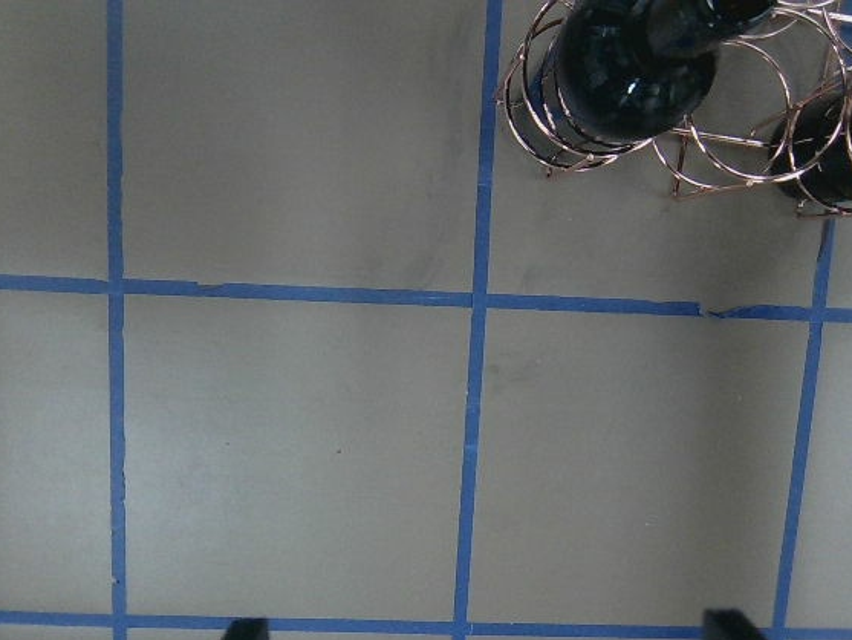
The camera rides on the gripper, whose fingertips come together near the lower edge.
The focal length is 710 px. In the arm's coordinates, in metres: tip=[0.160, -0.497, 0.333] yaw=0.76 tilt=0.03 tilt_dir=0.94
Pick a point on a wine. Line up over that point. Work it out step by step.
Wine: at (630, 65)
Spot straight below the gripper: (433, 410)
Offset right in the image ≈ 0.078 m
Offset up in the image ≈ 0.171 m
Image right, in the arm's axes = (cos(yaw), sin(yaw)) = (cos(0.76), sin(0.76)) = (0.725, 0.689)
Image up, in the arm's axes = (-sin(yaw), cos(yaw)) = (-0.689, 0.725)
Move = offset right * image right + offset up * image up = 0.078 * (0.725, 0.689) + 0.171 * (-0.689, 0.725) = (-0.061, 0.178) m
Goal = tip + move = (0.160, -0.497) + (-0.061, 0.178) = (0.099, -0.319) m
Length of the move = sqrt((-0.061)^2 + 0.178^2) = 0.188 m
Lined up already (within 0.02 m)? 0.188 >= 0.02, so no
